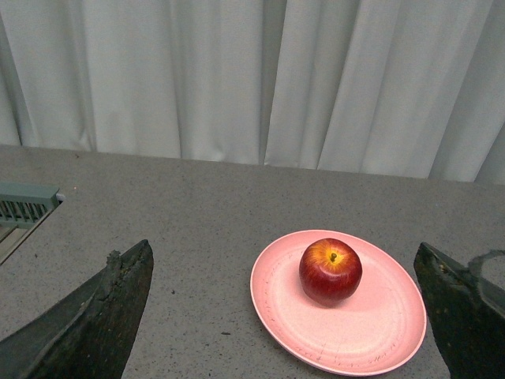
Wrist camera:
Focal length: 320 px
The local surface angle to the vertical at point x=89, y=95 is 0 deg.
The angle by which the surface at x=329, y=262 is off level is 17 deg.
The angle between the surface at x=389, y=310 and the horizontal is 6 deg.
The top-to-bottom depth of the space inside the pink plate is 23 millimeters.
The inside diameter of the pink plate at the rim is 209 millimeters.
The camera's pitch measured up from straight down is 58 deg.
